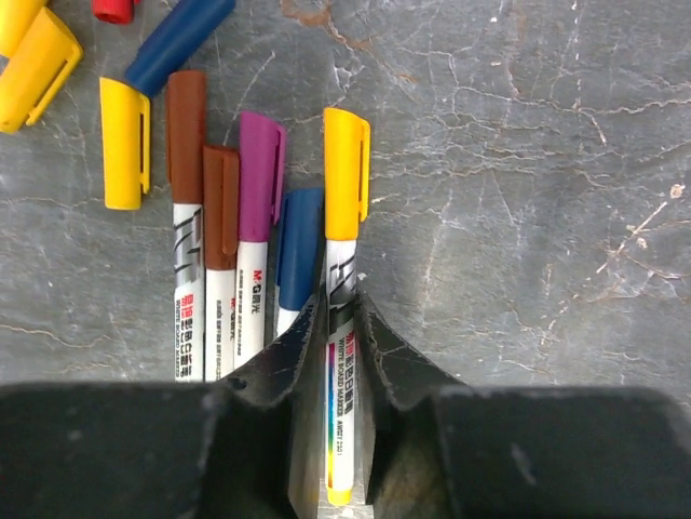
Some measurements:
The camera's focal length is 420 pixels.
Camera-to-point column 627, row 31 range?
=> 5.2 in
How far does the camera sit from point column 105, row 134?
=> 5.4 in
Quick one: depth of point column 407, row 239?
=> 5.8 in
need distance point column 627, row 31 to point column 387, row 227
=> 3.9 in
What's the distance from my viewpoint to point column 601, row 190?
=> 5.6 in
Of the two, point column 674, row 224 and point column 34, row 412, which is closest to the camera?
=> point column 34, row 412
